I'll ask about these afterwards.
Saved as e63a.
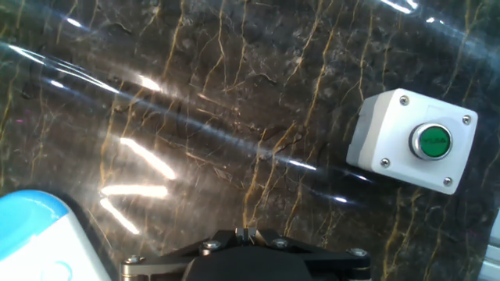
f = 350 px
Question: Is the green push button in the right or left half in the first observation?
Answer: right

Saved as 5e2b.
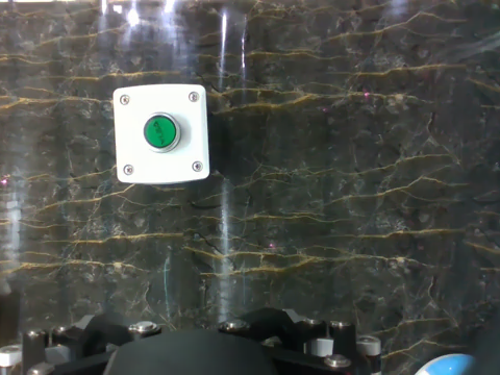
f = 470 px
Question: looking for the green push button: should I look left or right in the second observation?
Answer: left

